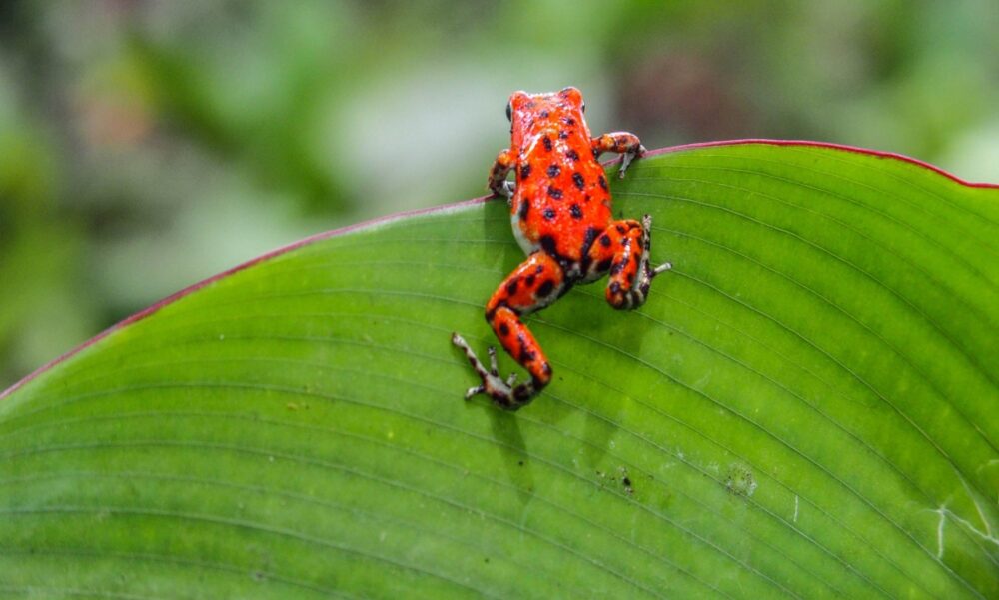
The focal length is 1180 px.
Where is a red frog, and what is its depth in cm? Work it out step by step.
Location: (556, 231)
Edges: (526, 402), (580, 93)
Span in pixels = sqrt((580 - 526)^2 + (402 - 93)^2) = 314 px
Actual span: about 3.3 cm
Distance = focal length * actual span / span in pixels = 1180 * 3.3 / 314 = 12.4 cm
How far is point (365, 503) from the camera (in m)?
0.11
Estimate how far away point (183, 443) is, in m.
0.11
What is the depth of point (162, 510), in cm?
10.6
